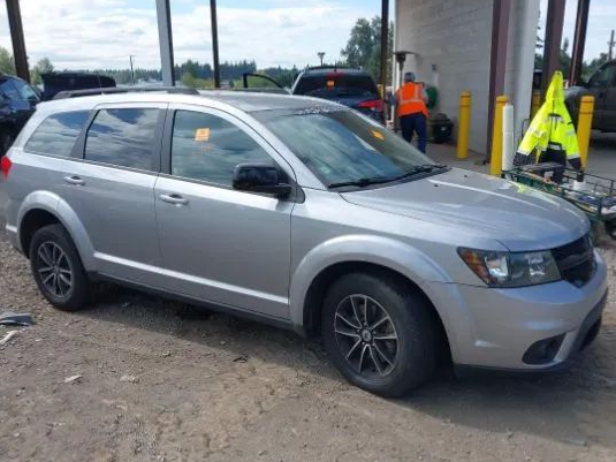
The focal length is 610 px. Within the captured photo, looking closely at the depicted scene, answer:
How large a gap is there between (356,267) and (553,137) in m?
4.49

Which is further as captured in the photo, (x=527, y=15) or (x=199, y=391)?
(x=527, y=15)

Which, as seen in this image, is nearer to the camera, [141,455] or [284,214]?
[141,455]

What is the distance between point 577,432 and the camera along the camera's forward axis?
10.5ft

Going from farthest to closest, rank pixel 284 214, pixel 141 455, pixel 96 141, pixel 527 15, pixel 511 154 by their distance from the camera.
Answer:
pixel 527 15, pixel 511 154, pixel 96 141, pixel 284 214, pixel 141 455

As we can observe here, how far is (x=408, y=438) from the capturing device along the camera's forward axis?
3.18 metres

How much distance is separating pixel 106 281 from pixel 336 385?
2.09 metres

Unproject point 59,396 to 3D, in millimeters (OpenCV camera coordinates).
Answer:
(-1493, 996, 3683)

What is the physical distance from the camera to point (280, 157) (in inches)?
148

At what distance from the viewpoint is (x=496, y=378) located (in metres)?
3.75

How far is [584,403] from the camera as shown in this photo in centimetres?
348

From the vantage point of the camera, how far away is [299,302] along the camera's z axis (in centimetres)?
368

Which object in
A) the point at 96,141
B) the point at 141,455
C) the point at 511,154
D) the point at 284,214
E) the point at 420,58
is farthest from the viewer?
the point at 420,58

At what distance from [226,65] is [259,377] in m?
26.2

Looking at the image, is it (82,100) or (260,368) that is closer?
(260,368)

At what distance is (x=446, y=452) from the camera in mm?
3067

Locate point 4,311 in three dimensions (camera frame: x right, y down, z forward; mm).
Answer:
(-2491, 661, 5040)

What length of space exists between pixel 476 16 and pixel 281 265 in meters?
11.2

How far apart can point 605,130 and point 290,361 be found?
38.8ft

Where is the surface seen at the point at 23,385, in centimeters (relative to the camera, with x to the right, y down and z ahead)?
(-177, 96, 383)

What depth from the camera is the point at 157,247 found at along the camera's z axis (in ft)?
14.0

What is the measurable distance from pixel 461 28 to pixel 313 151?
38.0 ft

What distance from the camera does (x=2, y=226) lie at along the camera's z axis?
785cm
